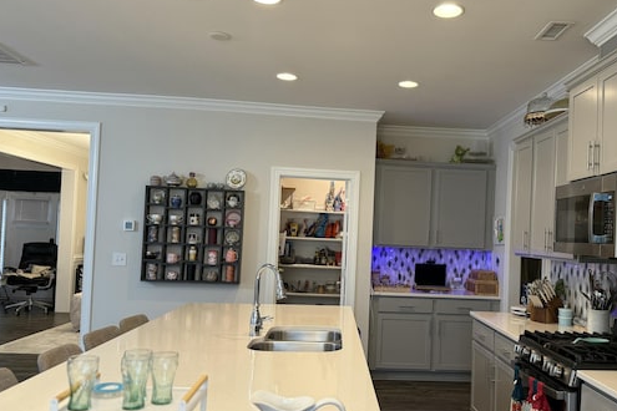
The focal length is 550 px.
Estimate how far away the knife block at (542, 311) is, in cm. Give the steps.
Opposite edges: (527, 306), (562, 306)
Physical span: about 24.6 cm
Span in the image = 562 - 527 = 35 px
Depth = focal length * physical span / span in the image = 550 * 24.6 / 35 = 386.6 cm
